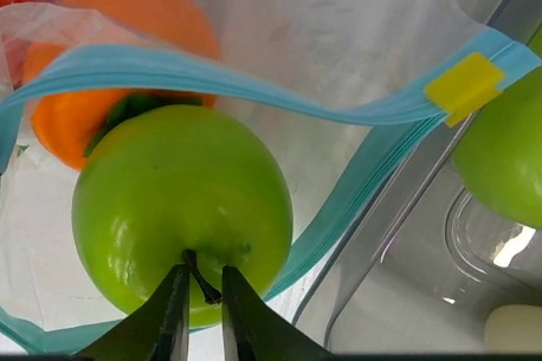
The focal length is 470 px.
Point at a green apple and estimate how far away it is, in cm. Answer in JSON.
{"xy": [179, 187], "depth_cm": 13.7}
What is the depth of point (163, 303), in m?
0.11
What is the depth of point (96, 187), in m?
0.14
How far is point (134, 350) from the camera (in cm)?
8.2
